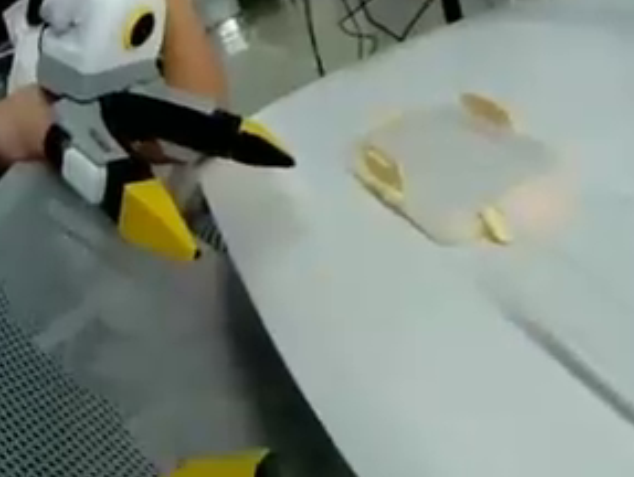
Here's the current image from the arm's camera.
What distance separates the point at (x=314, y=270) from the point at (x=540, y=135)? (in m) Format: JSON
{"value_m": 0.201}
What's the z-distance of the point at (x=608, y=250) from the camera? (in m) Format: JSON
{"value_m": 0.216}
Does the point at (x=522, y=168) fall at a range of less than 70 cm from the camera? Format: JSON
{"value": true}
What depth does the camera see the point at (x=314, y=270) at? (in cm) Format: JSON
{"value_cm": 30.6}
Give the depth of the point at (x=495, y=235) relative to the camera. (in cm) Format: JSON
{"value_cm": 25.8}
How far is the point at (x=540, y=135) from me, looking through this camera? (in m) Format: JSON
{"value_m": 0.328}
